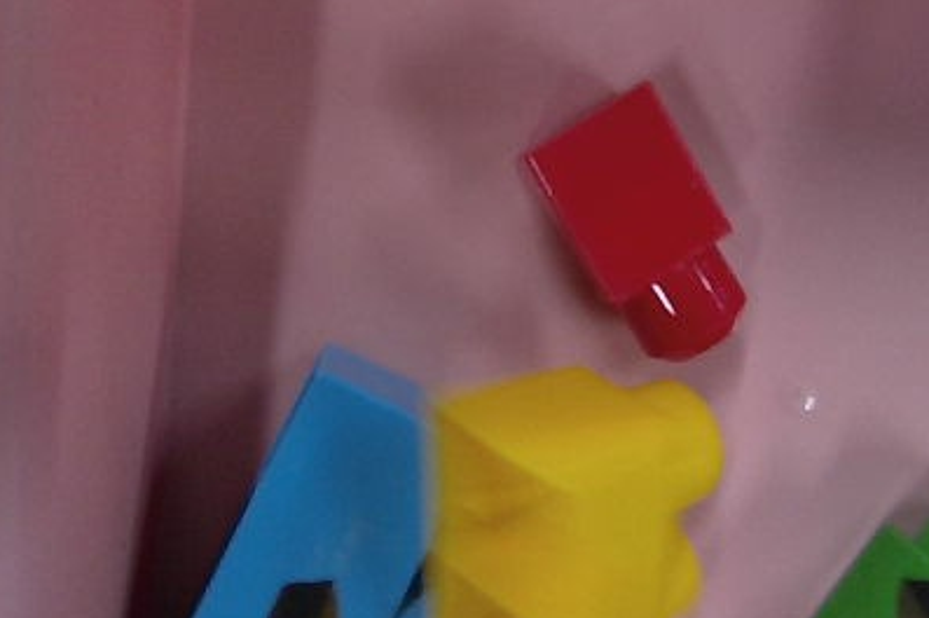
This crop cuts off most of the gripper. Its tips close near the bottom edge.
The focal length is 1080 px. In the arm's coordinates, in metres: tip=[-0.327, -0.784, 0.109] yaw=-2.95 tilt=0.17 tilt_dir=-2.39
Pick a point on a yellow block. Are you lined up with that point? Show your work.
Yellow block: at (567, 474)
Spot straight below the gripper: (599, 559)
Gap right in the image ≈ -0.004 m
Gap up in the image ≈ 0.014 m
Image right, in the arm's axes = (cos(yaw), sin(yaw)) = (cos(-2.95), sin(-2.95)) = (-0.982, -0.190)
Image up, in the arm's axes = (-sin(yaw), cos(yaw)) = (0.190, -0.982)
Move = gap right × image right + gap up × image up = -0.004 × (-0.982, -0.190) + 0.014 × (0.190, -0.982) = (0.007, -0.013) m
New position = tip + move = (-0.327, -0.784) + (0.007, -0.013) = (-0.320, -0.797) m
Distance to move = √(0.007² + (-0.013)²) = 0.015 m
Lined up (within 0.02 m)? 0.015 < 0.02, so yes
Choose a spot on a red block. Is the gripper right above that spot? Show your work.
Red block: at (628, 195)
Spot straight below the gripper: (599, 559)
Gap right in the image ≈ 0.017 m
Gap up in the image ≈ 0.061 m
Image right, in the arm's axes = (cos(yaw), sin(yaw)) = (cos(-2.95), sin(-2.95)) = (-0.982, -0.190)
Image up, in the arm's axes = (-sin(yaw), cos(yaw)) = (0.190, -0.982)
Move = gap right × image right + gap up × image up = 0.017 × (-0.982, -0.190) + 0.061 × (0.190, -0.982) = (-0.005, -0.063) m
New position = tip + move = (-0.327, -0.784) + (-0.005, -0.063) = (-0.332, -0.847) m
Distance to move = √((-0.005)² + (-0.063)²) = 0.063 m
Lined up (within 0.02 m)? 0.063 ≥ 0.02, so no
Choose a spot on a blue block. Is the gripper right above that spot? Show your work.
Blue block: at (338, 509)
Spot straight below the gripper: (599, 559)
Gap right in the image ≈ -0.046 m
Gap up in the image ≈ -0.004 m
Image right, in the arm's axes = (cos(yaw), sin(yaw)) = (cos(-2.95), sin(-2.95)) = (-0.982, -0.190)
Image up, in the arm's axes = (-sin(yaw), cos(yaw)) = (0.190, -0.982)
Move = gap right × image right + gap up × image up = -0.046 × (-0.982, -0.190) + (-0.004) × (0.190, -0.982) = (0.044, 0.013) m
New position = tip + move = (-0.327, -0.784) + (0.044, 0.013) = (-0.283, -0.771) m
Distance to move = √(0.044² + 0.013²) = 0.046 m
Lined up (within 0.02 m)? 0.046 ≥ 0.02, so no
